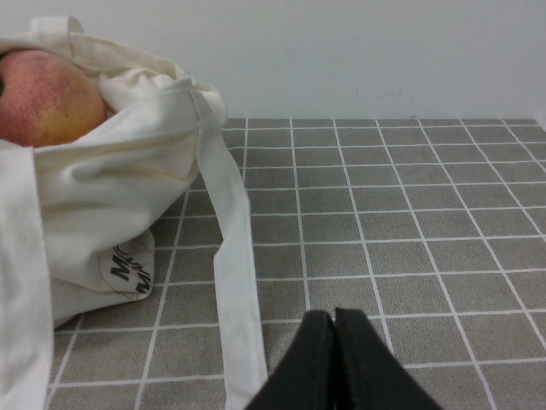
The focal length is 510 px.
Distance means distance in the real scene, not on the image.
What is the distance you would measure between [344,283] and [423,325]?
5.6 cm

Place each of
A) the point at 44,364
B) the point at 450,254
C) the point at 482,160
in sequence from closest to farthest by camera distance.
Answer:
the point at 44,364, the point at 450,254, the point at 482,160

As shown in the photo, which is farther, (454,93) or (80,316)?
(454,93)

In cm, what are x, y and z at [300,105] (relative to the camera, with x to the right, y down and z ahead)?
(2.9, -10.5, 54.2)

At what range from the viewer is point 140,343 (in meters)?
0.29

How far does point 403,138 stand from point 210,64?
20.4 cm

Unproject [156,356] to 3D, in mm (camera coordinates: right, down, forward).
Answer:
(-62, 81, 281)

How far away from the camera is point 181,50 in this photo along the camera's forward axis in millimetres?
507

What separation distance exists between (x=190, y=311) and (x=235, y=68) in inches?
11.35

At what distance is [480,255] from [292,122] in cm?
24.5

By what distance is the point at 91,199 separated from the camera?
26.8 cm

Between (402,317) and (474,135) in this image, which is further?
(474,135)

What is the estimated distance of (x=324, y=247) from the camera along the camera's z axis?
359mm

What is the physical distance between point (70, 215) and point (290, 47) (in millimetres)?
310

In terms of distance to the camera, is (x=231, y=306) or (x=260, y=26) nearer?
(x=231, y=306)

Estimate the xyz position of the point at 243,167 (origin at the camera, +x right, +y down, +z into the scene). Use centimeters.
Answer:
(-2.6, -3.2, 44.8)

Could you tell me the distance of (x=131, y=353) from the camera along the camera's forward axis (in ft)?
0.93

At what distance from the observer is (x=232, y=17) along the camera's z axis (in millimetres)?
487

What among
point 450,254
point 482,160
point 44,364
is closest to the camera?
point 44,364

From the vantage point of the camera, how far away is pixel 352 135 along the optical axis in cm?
50.8

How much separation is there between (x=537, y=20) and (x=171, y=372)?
461 mm

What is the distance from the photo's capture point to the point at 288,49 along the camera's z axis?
50.7 cm

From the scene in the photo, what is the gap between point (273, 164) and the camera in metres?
0.45
